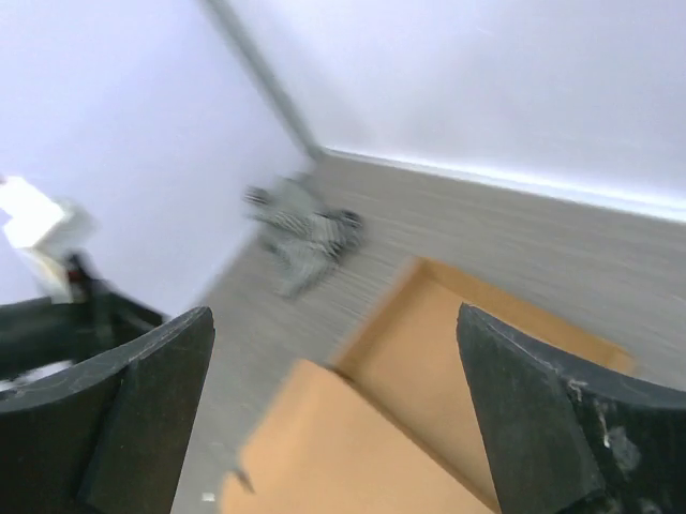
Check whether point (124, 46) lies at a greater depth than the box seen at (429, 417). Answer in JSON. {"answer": true}
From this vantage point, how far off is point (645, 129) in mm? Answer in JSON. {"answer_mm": 454}
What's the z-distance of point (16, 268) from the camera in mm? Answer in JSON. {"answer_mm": 669}
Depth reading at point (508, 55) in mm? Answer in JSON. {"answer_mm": 484}
